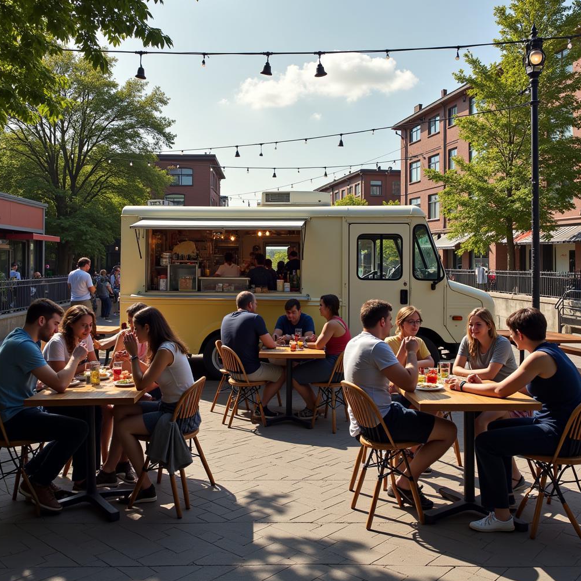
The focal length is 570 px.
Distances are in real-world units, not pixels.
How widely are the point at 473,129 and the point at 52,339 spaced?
19.3m

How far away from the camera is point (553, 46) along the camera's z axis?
61.8 ft

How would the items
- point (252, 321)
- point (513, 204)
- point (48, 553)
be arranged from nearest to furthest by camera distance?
1. point (48, 553)
2. point (252, 321)
3. point (513, 204)

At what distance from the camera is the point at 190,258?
35.5 ft

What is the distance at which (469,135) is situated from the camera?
69.4ft

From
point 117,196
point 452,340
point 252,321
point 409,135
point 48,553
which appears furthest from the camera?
point 409,135

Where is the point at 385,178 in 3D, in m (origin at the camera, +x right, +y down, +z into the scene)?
(9.24, -10.88, 55.75)

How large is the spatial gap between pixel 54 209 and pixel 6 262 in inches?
341

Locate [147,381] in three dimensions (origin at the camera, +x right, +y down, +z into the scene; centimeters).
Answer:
(-114, 73, 456)

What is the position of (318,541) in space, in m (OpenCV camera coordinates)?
(0.19, 1.73, 3.97)

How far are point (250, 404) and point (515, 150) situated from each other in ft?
53.3

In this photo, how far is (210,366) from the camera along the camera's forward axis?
383 inches

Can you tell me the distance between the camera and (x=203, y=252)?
38.7ft

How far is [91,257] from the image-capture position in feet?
115

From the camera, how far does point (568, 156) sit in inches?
760

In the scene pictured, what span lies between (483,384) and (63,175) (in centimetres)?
3280

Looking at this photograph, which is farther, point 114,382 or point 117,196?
point 117,196

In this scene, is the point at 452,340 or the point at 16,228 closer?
the point at 452,340

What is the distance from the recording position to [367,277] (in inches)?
380

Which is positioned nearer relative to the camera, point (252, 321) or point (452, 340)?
point (252, 321)

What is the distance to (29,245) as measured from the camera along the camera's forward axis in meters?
26.4

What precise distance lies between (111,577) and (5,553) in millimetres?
846

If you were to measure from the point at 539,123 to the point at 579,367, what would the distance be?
1127cm
